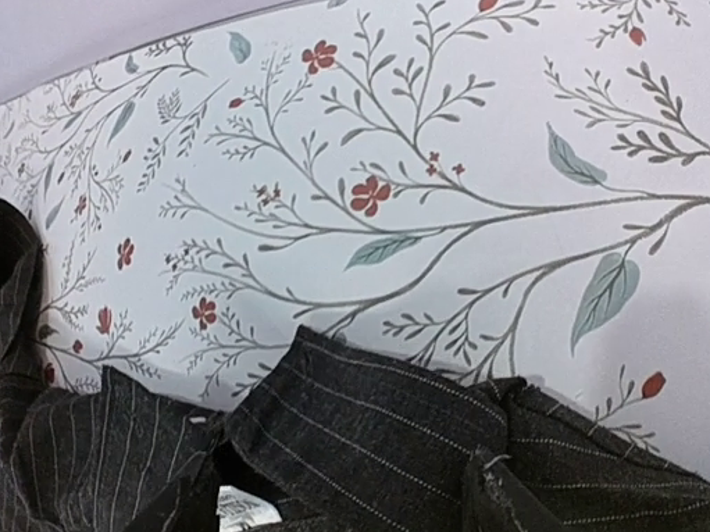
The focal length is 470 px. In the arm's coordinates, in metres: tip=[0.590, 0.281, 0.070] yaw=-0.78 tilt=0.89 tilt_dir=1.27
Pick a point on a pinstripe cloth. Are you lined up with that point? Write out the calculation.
Pinstripe cloth: at (388, 463)
Going straight down, the gripper lands at: (402, 450)
Offset right in the image ~ -0.004 m
Offset up in the image ~ -0.004 m
Image right, in the arm's axes = (cos(yaw), sin(yaw)) = (cos(-0.78), sin(-0.78)) = (0.711, -0.703)
Image up, in the arm's axes = (-sin(yaw), cos(yaw)) = (0.703, 0.711)
Move = offset right * image right + offset up * image up = -0.004 * (0.711, -0.703) + (-0.004) * (0.703, 0.711) = (-0.006, 0.000) m
Target = tip + move = (0.590, 0.281) + (-0.006, 0.000) = (0.584, 0.281) m
Length of the move = sqrt((-0.006)**2 + 0.000**2) = 0.006 m
Lined up (within 0.02 m)? 0.006 < 0.02, so yes
